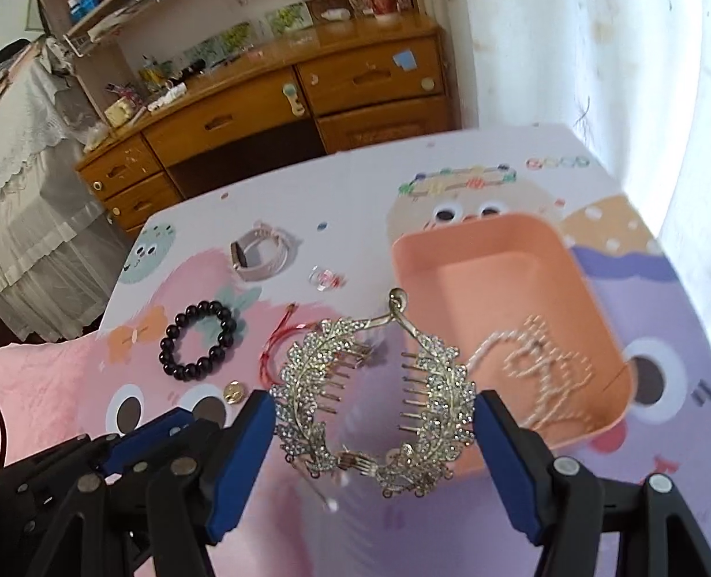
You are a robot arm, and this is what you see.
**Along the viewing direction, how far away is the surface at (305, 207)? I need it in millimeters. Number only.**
404

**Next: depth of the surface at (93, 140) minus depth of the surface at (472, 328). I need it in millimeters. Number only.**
606

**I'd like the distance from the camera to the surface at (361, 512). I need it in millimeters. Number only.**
197

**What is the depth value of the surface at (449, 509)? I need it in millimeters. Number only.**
185

